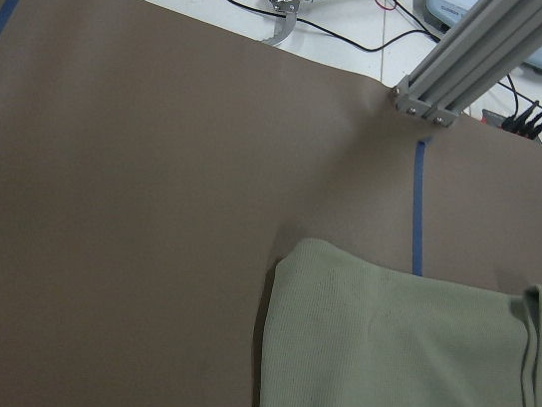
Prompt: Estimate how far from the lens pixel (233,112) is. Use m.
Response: 0.425 m

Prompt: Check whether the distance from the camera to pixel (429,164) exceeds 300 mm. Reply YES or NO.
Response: YES

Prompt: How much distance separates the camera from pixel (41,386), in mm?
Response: 297 mm

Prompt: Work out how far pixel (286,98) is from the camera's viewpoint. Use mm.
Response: 450 mm

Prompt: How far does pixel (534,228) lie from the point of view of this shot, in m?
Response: 0.485 m

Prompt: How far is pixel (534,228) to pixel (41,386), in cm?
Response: 47.3 cm

